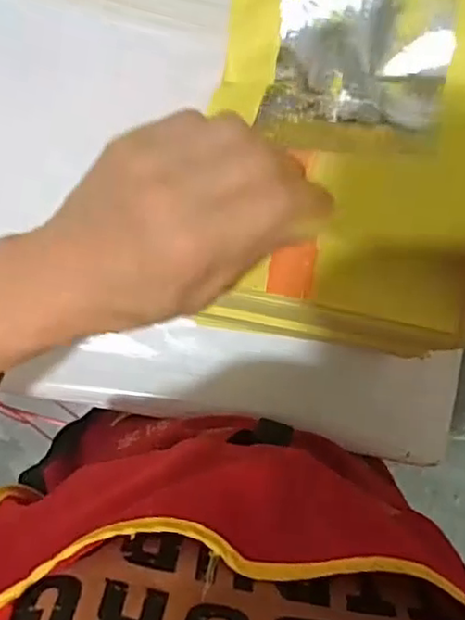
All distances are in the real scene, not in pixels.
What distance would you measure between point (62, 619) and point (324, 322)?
196mm

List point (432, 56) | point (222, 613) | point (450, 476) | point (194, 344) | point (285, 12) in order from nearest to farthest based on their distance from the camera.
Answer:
point (222, 613) → point (432, 56) → point (285, 12) → point (194, 344) → point (450, 476)

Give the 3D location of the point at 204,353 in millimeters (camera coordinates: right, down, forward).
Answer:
(-21, 33, 493)

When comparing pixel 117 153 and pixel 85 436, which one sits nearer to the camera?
pixel 117 153

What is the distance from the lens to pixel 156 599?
0.699 ft

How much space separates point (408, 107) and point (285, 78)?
0.07 m

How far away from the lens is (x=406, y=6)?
29.5 cm

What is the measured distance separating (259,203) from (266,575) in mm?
131

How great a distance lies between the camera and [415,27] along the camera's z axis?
11.55 inches

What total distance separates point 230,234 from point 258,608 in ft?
0.41

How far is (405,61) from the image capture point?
296mm

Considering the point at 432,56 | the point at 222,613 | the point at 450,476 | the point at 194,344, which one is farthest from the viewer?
the point at 450,476

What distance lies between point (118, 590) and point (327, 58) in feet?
0.83

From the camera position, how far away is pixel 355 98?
0.30 metres

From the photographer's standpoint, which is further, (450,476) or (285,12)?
(450,476)

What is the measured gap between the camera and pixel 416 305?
1.038 feet

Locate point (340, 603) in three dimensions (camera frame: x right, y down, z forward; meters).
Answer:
(0.038, 0.102, 0.226)

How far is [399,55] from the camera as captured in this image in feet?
0.97

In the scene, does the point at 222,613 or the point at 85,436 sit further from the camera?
the point at 85,436

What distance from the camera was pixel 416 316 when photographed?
0.32m

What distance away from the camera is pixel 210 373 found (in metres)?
0.49

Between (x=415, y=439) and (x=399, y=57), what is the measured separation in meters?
0.30

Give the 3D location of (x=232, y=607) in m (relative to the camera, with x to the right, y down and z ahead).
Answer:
(0.000, 0.097, 0.215)
